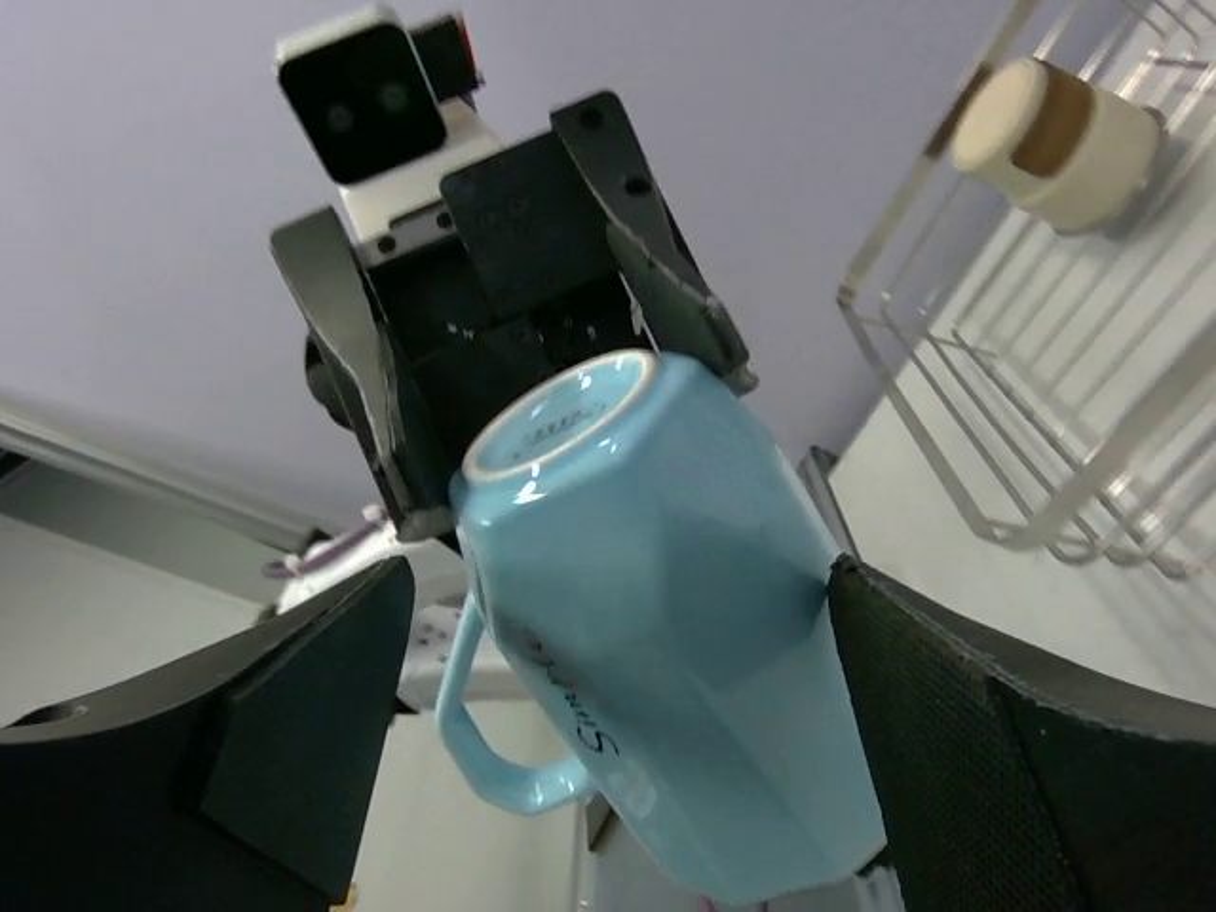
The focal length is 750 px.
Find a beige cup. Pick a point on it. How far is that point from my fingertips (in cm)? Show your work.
Where the fingertips would meet: at (616, 558), depth ~ 14.9 cm
Beige cup: at (1055, 118), depth ~ 39.3 cm
Ahead = object depth - fingertip depth = 39.3 - 14.9 = 24.4 cm
Right of the fingertips ~ 23.2 cm
Down from the fingertips ~ -20.4 cm
Distance = sqrt(ahead**2 + right**2 + down**2) = sqrt(24.4**2 + 23.2**2 + (-20.4)**2) = 39.4 cm
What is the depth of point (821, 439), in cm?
73.6
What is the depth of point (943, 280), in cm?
64.5
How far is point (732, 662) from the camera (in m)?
0.139
